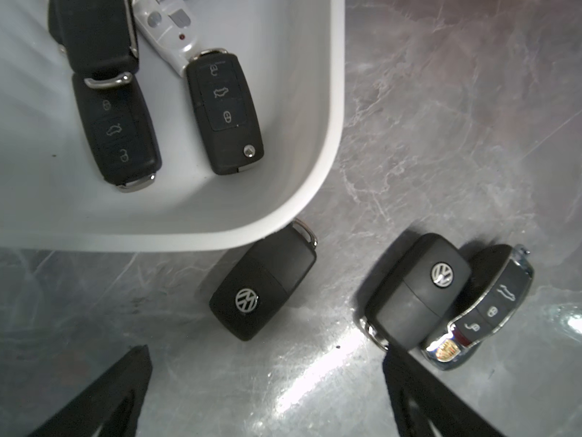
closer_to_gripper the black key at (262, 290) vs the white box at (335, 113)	the black key
